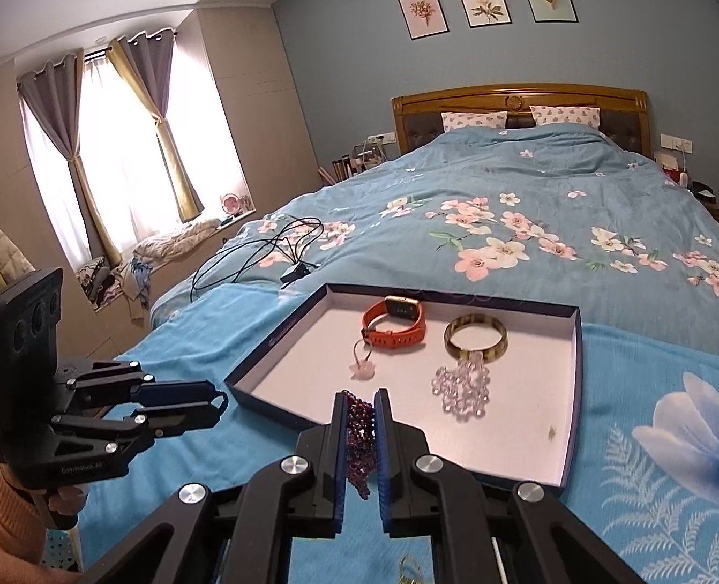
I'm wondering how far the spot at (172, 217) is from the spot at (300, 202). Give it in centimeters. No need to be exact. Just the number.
162
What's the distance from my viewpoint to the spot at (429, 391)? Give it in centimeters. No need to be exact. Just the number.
27
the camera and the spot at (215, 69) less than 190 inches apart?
Yes.
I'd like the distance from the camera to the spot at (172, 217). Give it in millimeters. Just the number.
2318
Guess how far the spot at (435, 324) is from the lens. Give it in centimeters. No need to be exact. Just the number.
34
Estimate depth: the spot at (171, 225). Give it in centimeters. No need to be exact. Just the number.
231
